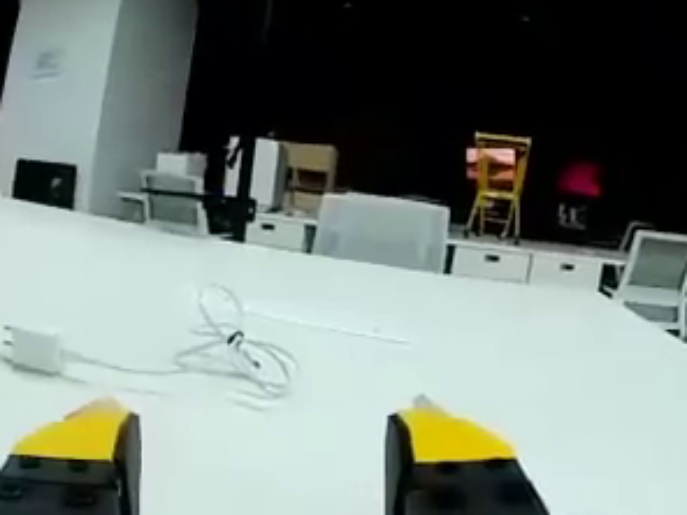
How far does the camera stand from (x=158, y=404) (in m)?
0.32

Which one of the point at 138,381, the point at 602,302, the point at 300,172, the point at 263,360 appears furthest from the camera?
the point at 300,172

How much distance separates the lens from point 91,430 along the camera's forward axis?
8.6cm

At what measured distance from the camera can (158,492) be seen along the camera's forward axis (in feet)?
0.72

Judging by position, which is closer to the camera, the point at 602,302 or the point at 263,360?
the point at 263,360

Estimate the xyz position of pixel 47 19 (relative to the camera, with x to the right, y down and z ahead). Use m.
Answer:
(-1.918, -1.527, 2.507)

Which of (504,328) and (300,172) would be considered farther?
(300,172)

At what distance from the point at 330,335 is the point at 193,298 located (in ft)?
0.65

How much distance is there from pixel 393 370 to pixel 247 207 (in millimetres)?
875

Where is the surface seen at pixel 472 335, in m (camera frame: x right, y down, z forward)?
(0.175, 0.108, 0.646)

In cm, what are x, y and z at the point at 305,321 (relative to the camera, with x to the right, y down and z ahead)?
(-4.7, 8.1, 61.6)

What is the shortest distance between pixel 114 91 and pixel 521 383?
2937mm

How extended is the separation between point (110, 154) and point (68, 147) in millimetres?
273

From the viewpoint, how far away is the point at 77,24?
2.51 m

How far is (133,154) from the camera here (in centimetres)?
298.3

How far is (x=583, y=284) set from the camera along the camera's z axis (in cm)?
229.3

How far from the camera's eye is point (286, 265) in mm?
1024

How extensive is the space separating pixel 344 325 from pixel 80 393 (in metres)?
0.37

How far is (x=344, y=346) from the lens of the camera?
0.54 m

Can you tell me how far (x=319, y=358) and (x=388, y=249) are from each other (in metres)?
1.20

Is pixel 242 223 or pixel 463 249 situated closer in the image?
pixel 242 223

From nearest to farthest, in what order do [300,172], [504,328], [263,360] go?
[263,360] < [504,328] < [300,172]

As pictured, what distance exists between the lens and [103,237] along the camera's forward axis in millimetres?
989
